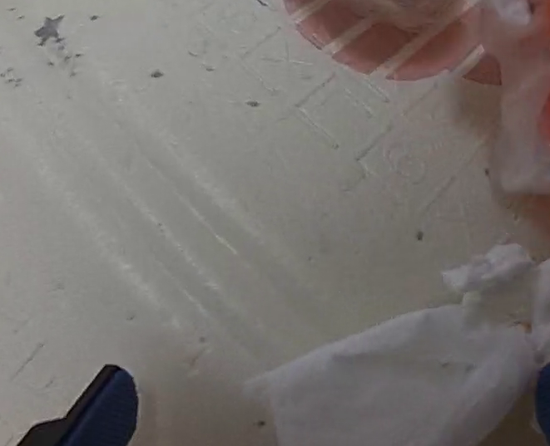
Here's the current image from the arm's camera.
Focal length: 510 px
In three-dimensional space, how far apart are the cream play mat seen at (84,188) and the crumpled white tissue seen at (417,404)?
11.3 cm
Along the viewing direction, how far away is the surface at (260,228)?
14.2 cm
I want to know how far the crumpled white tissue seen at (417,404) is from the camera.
12.9 cm
